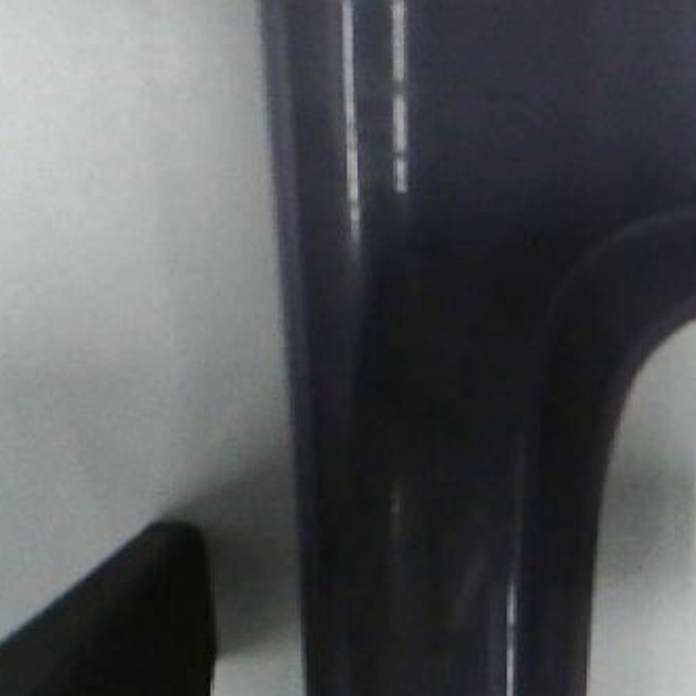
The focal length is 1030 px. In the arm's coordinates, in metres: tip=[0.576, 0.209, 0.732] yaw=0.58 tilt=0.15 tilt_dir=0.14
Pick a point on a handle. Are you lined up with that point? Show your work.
Handle: pixel (425, 572)
Going straight down, the gripper lands at: (479, 564)
Gap right in the picture ≈ -0.006 m
Gap up in the picture ≈ -0.001 m
Picture right, in the arm's axes = (cos(yaw), sin(yaw)) = (cos(0.58), sin(0.58)) = (0.836, 0.548)
Picture up, in the arm's axes = (-sin(yaw), cos(yaw)) = (-0.548, 0.836)
Move = gap right × picture right + gap up × picture up = -0.006 × (0.836, 0.548) + (-0.001) × (-0.548, 0.836) = (-0.004, -0.004) m
New position = tip + move = (0.576, 0.209) + (-0.004, -0.004) = (0.572, 0.205) m
Length of the move = √((-0.004)² + (-0.004)²) = 0.006 m
Lined up (within 0.02 m)? 0.006 < 0.02, so yes
